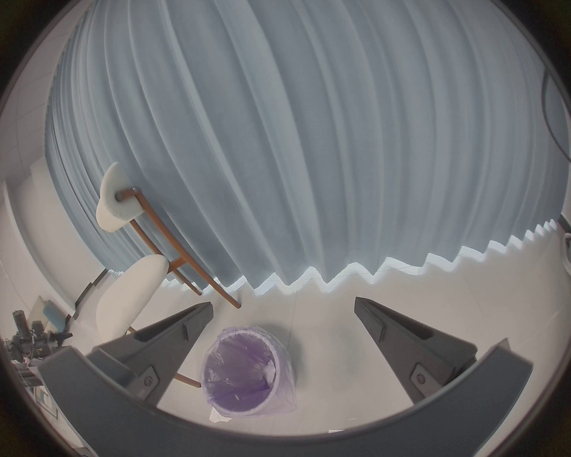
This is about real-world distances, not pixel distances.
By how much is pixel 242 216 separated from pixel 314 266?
0.39 m

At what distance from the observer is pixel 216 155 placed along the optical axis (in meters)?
0.40

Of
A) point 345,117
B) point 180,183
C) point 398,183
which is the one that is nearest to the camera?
point 345,117

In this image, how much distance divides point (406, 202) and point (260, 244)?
0.55 metres

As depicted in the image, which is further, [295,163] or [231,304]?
[231,304]

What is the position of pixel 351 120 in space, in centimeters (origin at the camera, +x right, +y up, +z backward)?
(16.4, 27.1, -31.7)

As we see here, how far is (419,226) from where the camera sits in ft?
1.49

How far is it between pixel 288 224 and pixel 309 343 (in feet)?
1.52

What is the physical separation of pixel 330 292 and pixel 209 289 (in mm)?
702

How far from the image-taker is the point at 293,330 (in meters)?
0.55

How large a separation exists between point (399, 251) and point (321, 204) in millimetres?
398

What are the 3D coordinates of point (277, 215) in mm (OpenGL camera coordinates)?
(-26, 46, -547)

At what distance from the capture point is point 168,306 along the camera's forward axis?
81.8 centimetres

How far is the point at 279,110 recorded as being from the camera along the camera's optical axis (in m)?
0.32

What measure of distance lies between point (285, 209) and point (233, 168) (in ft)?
0.75

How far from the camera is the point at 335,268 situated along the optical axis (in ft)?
2.12

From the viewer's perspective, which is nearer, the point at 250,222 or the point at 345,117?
the point at 345,117

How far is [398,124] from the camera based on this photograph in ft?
0.95

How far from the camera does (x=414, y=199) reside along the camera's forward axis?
0.40 metres

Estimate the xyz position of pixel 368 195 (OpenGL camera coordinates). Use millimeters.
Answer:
(251, 99, -426)

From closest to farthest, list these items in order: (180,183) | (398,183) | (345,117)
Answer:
(345,117), (398,183), (180,183)

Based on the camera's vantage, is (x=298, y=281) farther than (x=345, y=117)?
Yes

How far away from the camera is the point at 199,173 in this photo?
48.0cm
